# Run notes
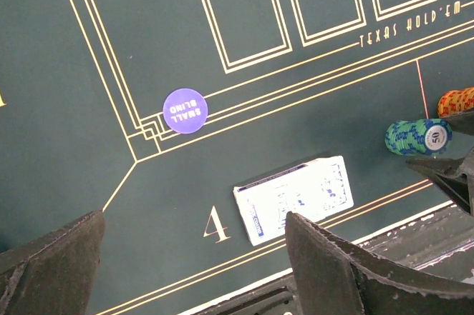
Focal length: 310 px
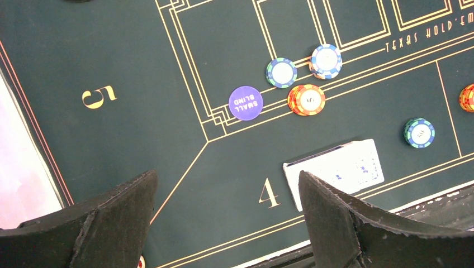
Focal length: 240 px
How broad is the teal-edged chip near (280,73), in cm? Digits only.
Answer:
4.2
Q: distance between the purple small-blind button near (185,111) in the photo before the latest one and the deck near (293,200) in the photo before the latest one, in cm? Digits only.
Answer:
15.5
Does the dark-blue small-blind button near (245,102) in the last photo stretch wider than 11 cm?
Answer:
no
